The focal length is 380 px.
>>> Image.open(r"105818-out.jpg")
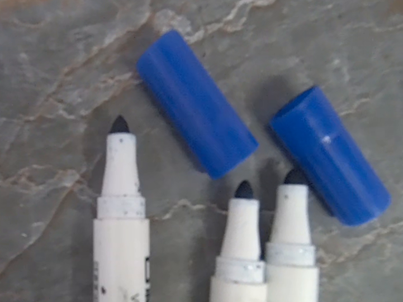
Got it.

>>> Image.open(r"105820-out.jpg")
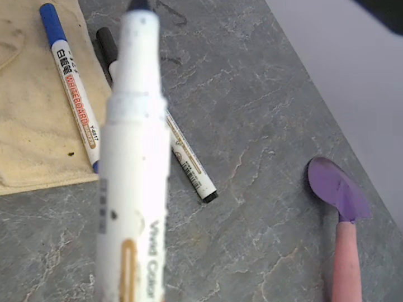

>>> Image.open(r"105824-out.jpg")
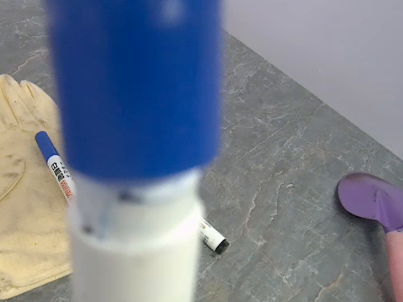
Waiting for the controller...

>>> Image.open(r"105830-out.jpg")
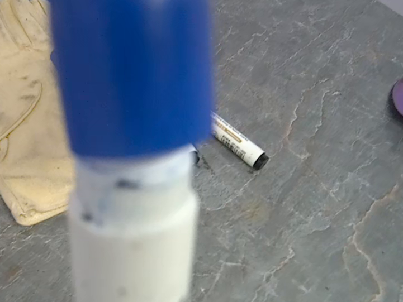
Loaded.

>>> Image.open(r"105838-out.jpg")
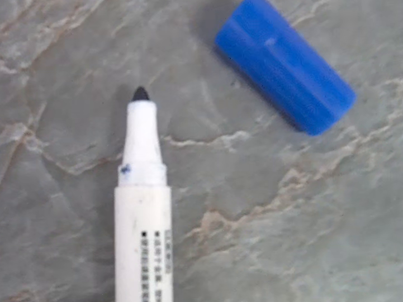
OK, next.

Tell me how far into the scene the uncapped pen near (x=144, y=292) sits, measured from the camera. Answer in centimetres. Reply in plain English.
8.2 cm, roughly.
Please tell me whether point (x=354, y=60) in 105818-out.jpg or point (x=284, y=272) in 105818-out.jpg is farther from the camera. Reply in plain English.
Point (x=354, y=60) in 105818-out.jpg, it's more distant.
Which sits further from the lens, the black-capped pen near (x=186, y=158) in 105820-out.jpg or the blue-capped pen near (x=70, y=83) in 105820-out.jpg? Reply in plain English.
The black-capped pen.
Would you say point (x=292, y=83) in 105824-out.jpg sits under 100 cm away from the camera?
Yes
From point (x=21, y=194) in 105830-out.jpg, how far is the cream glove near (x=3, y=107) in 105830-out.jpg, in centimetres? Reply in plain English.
Just about 8.2 cm.
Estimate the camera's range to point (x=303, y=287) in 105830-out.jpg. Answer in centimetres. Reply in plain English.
Close to 26.5 cm.
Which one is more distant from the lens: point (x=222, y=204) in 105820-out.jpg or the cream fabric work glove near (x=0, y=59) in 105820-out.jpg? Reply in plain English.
Farther: point (x=222, y=204) in 105820-out.jpg
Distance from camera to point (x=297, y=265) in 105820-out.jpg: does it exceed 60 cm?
No
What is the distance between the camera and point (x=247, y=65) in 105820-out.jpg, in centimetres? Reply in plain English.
Maybe 49.7 cm.
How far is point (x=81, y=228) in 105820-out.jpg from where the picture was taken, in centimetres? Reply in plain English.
Approximately 24.0 cm.
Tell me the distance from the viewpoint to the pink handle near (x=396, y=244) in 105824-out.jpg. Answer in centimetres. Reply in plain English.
37.5 cm, roughly.
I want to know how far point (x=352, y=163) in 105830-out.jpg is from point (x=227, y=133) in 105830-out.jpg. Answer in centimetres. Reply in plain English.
Roughly 10.9 cm.
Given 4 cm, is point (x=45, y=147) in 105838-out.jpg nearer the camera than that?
No
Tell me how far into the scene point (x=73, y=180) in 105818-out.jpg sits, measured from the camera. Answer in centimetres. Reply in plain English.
It's roughly 9.4 cm from the lens.
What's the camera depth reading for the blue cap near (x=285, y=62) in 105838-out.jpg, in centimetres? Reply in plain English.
The depth is 9.8 cm.
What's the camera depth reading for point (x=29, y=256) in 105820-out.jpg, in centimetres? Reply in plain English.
About 20.7 cm from the camera.
